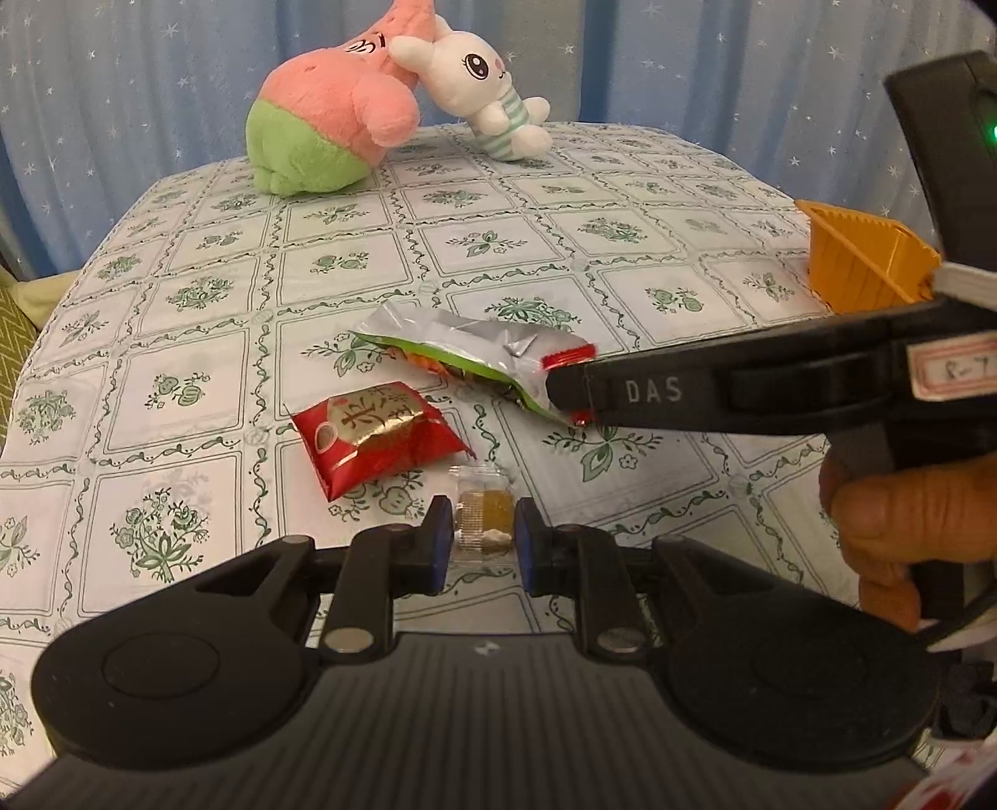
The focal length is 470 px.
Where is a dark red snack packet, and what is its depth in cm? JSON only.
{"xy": [379, 431], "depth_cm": 16.3}
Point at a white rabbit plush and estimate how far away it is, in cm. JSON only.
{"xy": [458, 68], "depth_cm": 34.9}
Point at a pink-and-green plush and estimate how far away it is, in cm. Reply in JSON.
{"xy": [327, 113], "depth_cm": 30.6}
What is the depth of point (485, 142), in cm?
42.9
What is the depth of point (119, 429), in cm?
18.8
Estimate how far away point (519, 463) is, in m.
0.192
